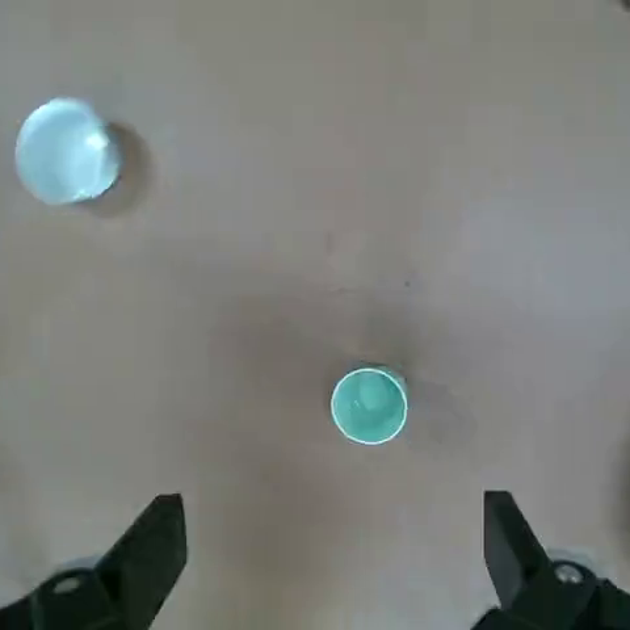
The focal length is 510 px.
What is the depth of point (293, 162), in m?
0.593
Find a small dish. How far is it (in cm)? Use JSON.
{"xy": [66, 150], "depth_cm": 62.2}
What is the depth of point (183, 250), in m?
0.628
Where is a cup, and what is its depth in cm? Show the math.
Pixel: (368, 406)
Opposite edges: (368, 366), (368, 444)
Span in the image = 444 − 366 = 78 px
Real span ≈ 8.8 cm
Distance from the camera = focal length × real span / span in the image = 510 × 8.8 / 78 = 57.5 cm
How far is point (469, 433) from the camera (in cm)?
57.1
